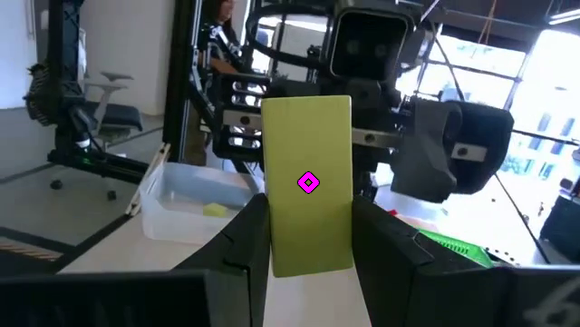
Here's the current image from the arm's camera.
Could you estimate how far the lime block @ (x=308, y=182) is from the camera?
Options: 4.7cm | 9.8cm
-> 9.8cm
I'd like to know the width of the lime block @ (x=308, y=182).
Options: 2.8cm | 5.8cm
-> 2.8cm
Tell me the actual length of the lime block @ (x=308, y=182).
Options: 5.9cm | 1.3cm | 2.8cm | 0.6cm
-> 5.9cm
